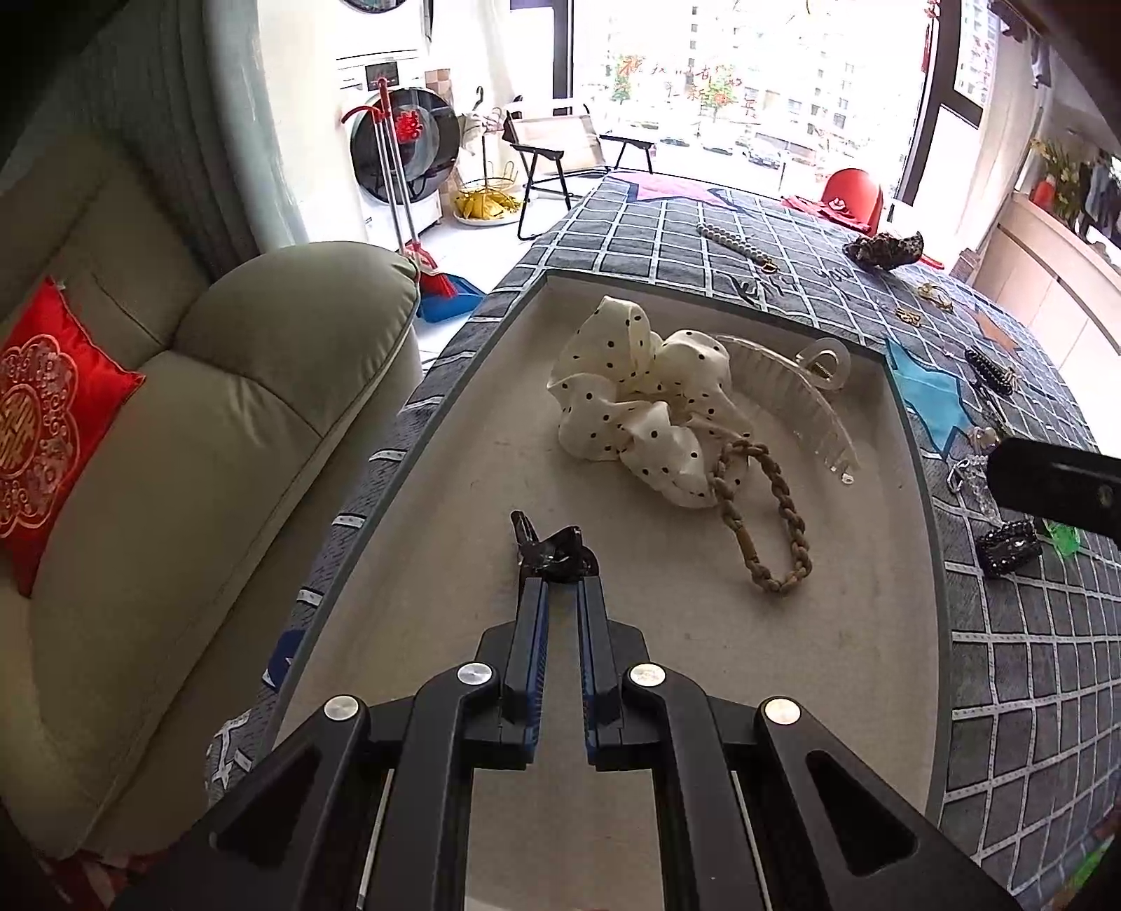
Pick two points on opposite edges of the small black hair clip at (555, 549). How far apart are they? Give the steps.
True span ≈ 2.3 cm
Edge pixels: (519, 553), (585, 546)
Span in pixels = √((585 - 519)² + (553 - 546)²) = 66 px
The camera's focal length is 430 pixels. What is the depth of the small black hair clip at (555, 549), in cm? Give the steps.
Depth = focal length · true span / span in pixels = 430 · 2.3 / 66 = 15.0 cm
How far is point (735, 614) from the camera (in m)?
0.147
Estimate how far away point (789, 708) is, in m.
0.066
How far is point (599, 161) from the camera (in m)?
1.406
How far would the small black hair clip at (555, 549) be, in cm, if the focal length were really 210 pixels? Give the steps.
Depth = focal length · true span / span in pixels = 210 · 2.3 / 66 = 7.3 cm
